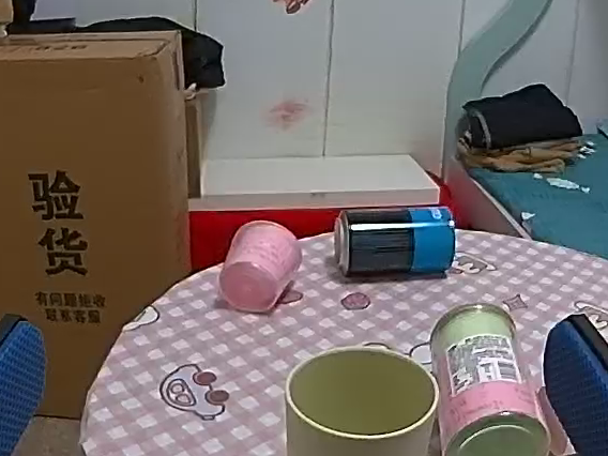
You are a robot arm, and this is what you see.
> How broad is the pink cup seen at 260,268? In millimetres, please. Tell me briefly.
61 mm
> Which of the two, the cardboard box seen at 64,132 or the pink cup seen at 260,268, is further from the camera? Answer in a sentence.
The cardboard box sits farther back.
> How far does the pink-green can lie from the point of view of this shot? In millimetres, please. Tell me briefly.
Roughly 352 mm.
